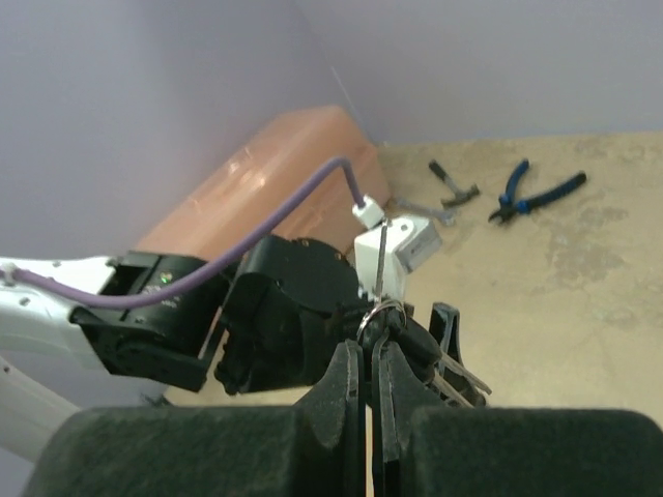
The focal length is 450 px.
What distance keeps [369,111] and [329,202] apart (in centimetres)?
37.0

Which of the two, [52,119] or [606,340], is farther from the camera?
[52,119]

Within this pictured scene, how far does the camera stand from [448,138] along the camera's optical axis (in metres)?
0.924

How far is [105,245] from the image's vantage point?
77.7 centimetres

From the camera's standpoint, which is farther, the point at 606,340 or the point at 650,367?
the point at 606,340

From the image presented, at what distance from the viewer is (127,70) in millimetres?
763

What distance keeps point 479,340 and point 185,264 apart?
1.248 feet

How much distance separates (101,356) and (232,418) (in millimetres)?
289

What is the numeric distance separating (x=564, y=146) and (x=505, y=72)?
15.8 cm

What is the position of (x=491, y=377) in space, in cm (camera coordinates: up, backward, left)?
(-14.8, -49.6, -18.3)

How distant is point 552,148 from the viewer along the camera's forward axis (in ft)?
2.369

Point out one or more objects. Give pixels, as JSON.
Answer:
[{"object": "thin metal key", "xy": [380, 261]}]

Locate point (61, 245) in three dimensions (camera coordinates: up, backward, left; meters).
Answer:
(0.004, -0.739, 0.416)

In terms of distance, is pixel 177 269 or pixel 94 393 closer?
pixel 177 269

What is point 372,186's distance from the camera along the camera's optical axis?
32.33 inches

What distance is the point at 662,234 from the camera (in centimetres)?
50.1

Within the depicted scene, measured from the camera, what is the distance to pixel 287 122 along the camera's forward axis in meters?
0.818

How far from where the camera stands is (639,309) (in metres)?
0.455
